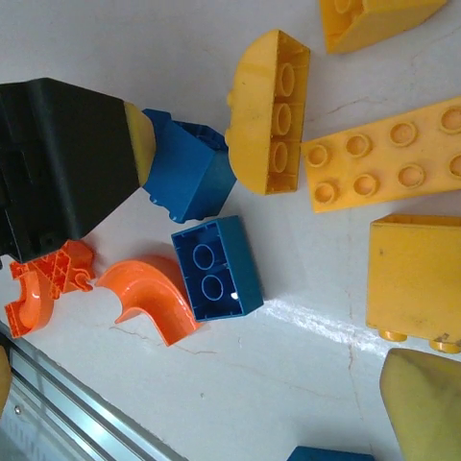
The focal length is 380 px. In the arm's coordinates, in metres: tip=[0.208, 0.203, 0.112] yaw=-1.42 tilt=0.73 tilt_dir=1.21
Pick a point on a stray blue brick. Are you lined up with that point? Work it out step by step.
Stray blue brick: at (214, 254)
Spot straight below the gripper: (329, 280)
Error right in the image ≈ -0.050 m
Error up in the image ≈ 0.009 m
Image right, in the arm's axes = (cos(yaw), sin(yaw)) = (cos(-1.42), sin(-1.42)) = (0.150, -0.989)
Image up, in the arm's axes = (-sin(yaw), cos(yaw)) = (0.989, 0.150)
Move = error right × image right + error up × image up = -0.050 × (0.150, -0.989) + 0.009 × (0.989, 0.150) = (0.001, 0.051) m
New position = tip + move = (0.208, 0.203) + (0.001, 0.051) = (0.209, 0.254) m
Length of the move = √(0.001² + 0.051²) = 0.051 m
Lined up (within 0.02 m)? 0.051 ≥ 0.02, so no
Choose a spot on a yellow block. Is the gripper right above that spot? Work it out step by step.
Yellow block: at (267, 96)
Spot straight below the gripper: (329, 280)
Error right in the image ≈ -0.018 m
Error up in the image ≈ 0.078 m
Image right, in the arm's axes = (cos(yaw), sin(yaw)) = (cos(-1.42), sin(-1.42)) = (0.150, -0.989)
Image up, in the arm's axes = (-sin(yaw), cos(yaw)) = (0.989, 0.150)
Move = error right × image right + error up × image up = -0.018 × (0.150, -0.989) + 0.078 × (0.989, 0.150) = (0.074, 0.030) m
New position = tip + move = (0.208, 0.203) + (0.074, 0.030) = (0.282, 0.233) m
Length of the move = √(0.074² + 0.030²) = 0.080 m
Lined up (within 0.02 m)? 0.080 ≥ 0.02, so no
